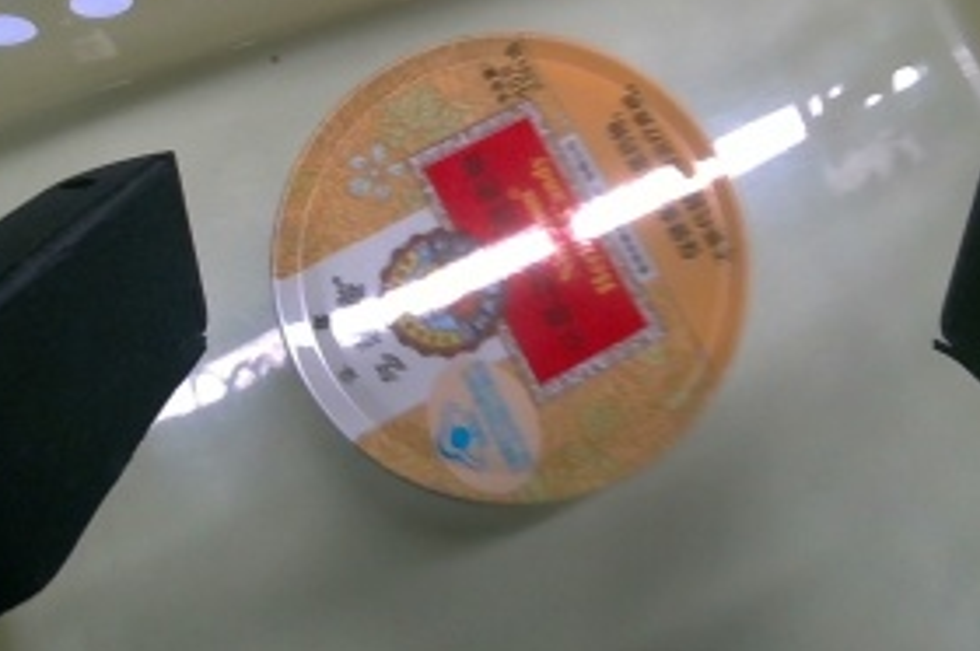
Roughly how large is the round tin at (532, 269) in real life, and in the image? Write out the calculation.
Real size ≈ 6.8 cm
Opposite edges: (274, 269), (743, 269)
Size in the image = 743 − 274 = 469 px
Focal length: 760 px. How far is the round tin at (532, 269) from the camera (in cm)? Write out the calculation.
Distance = focal length × real size ÷ size in the image = 760 × 6.8 ÷ 469 = 11.0 cm
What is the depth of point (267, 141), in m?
0.14
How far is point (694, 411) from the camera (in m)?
0.11
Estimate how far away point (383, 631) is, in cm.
12.1
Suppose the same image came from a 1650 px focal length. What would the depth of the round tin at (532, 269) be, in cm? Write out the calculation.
Distance = focal length × real size ÷ size in the image = 1650 × 6.8 ÷ 469 = 23.9 cm
